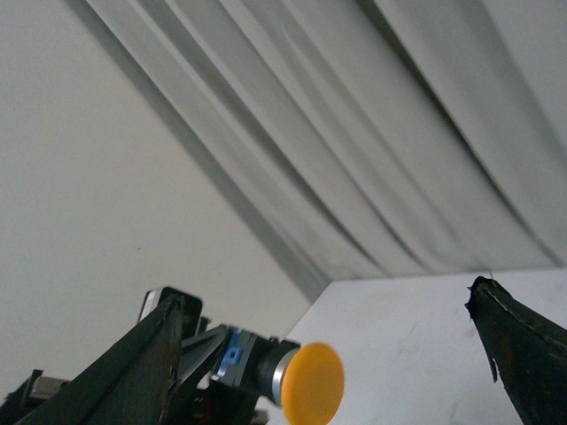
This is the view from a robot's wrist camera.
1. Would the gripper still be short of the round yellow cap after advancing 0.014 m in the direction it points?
Yes
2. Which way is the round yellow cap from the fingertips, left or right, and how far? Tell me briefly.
0.007 m to the right, more or less.
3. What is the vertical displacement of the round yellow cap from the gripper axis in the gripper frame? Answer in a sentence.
You need 0.082 m down.
